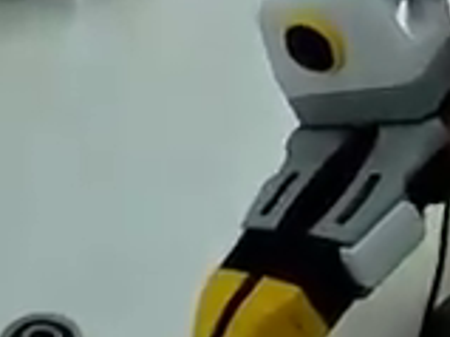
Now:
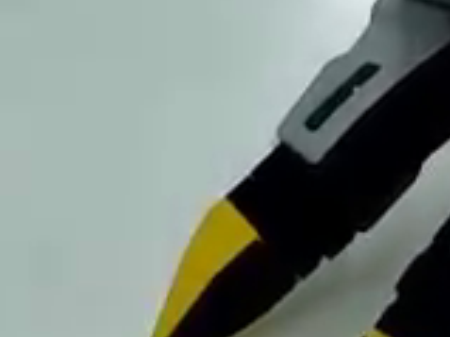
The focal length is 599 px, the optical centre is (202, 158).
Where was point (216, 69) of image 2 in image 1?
[132, 167]
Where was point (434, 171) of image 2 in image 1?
hidden
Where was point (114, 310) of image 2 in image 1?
[34, 292]
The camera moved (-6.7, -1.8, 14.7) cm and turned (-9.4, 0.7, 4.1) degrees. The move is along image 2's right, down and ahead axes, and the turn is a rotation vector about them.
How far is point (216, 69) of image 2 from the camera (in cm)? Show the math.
Match in image 1: (132, 167)
Lens distortion: small
Without the rotation = (132, 167) rotated by (9.4, -0.7, -4.1) degrees = (121, 73)
Parallax in x = 121 - 216 = -95 px
Pixels from centre = 121 - 202 = -81 px
Depth = (focal length · move right - pixels from centre · move ahead) / parallax = (599 · (-6.7) - (-81) · 14.7) / (-95) = (-4013.3 - (-1190.7)) / (-95) = -2822.6 / (-95) = 29.7 cm
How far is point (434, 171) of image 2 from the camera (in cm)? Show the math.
Match in image 1: hidden, so can't triangulate
Depth by eye ≈ 22.7 cm
